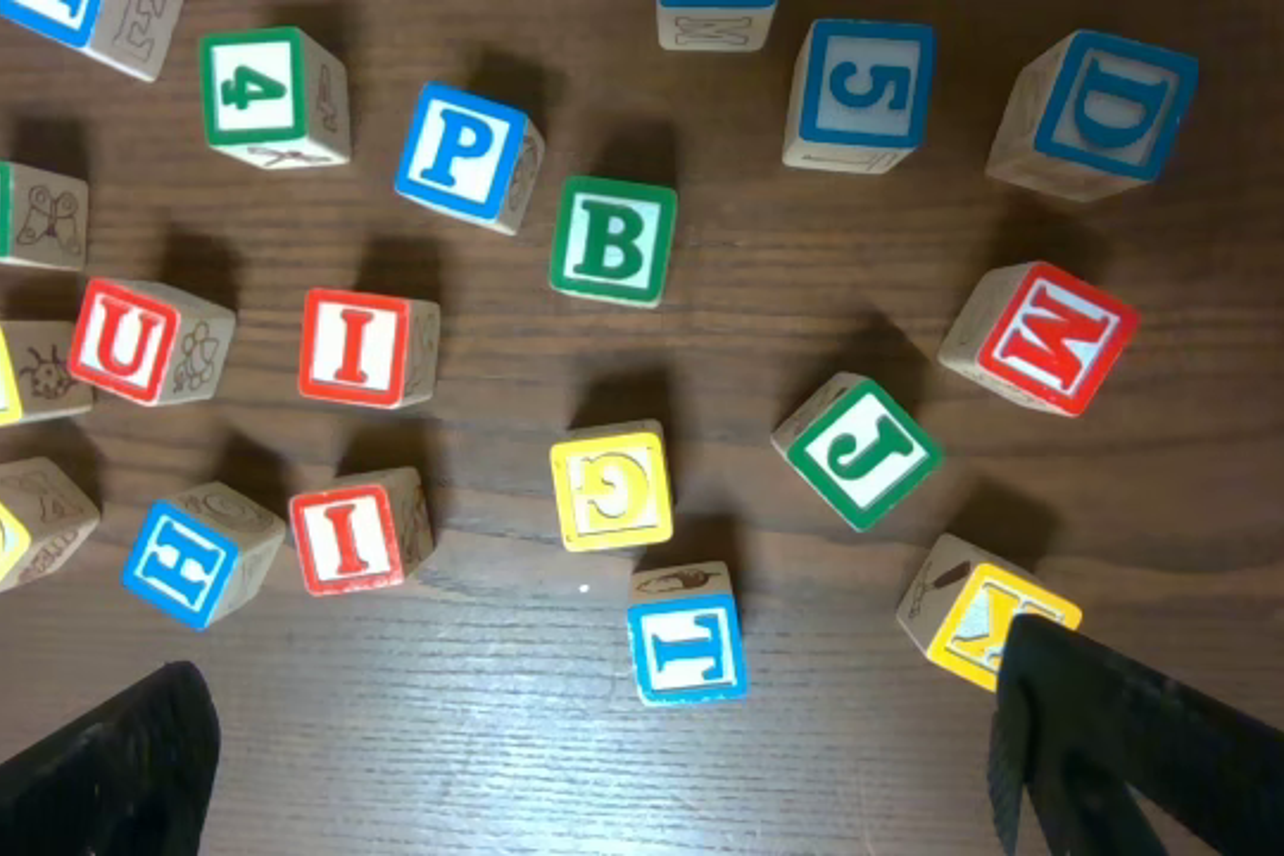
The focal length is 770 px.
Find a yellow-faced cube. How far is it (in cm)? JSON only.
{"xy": [607, 460], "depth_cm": 20.8}
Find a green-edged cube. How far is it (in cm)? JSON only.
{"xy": [614, 241], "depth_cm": 20.2}
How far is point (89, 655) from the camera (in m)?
0.269
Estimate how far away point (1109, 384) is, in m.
0.219
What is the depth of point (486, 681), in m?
0.252
